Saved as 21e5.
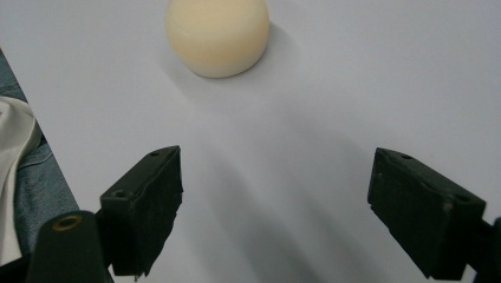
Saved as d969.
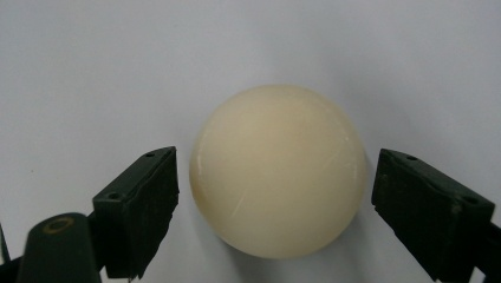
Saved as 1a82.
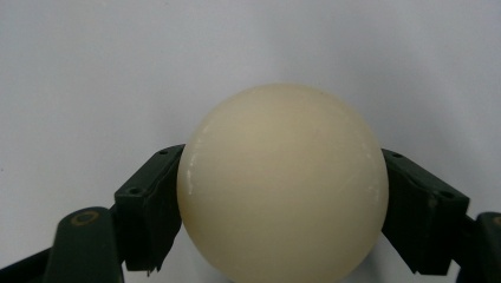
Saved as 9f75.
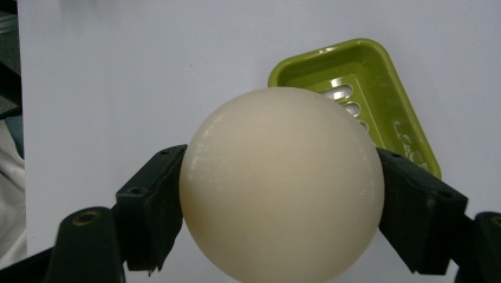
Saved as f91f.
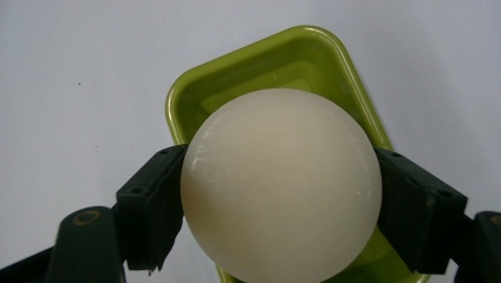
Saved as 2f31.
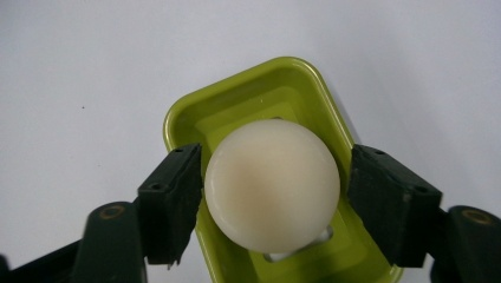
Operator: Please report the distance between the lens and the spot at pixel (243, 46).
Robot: 0.183 m.
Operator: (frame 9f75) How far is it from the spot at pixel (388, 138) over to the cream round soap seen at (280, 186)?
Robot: 0.161 m.
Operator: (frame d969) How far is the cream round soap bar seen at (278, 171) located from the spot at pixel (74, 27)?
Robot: 0.143 m.
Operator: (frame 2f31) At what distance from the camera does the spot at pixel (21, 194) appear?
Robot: 0.180 m.
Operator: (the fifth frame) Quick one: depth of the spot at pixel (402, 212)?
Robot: 0.075 m.
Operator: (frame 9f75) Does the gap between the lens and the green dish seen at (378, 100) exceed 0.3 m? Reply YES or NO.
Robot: NO.
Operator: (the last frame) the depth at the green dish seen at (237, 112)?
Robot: 0.160 m.
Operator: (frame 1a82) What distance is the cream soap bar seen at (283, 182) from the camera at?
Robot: 0.074 m.
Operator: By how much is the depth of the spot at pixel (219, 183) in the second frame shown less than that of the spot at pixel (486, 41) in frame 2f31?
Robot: 0.071 m.
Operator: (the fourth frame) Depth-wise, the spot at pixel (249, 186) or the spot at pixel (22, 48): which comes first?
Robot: The spot at pixel (249, 186).
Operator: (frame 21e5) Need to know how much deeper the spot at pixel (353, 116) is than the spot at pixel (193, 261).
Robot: 0.020 m.
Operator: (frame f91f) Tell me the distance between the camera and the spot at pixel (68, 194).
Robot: 0.164 m.
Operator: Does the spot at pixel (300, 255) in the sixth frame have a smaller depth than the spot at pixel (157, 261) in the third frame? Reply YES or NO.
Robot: NO.
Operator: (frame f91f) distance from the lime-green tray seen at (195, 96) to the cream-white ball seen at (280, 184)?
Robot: 0.079 m.
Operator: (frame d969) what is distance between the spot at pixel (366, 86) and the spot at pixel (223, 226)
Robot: 0.096 m.
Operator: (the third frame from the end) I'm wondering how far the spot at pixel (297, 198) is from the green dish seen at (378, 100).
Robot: 0.163 m.
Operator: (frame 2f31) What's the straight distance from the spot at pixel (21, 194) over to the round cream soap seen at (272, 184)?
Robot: 0.191 m.
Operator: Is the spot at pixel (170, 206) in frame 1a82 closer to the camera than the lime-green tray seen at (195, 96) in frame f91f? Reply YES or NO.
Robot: YES.
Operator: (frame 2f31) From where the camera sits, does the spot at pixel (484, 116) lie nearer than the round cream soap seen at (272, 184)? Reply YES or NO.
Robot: NO.
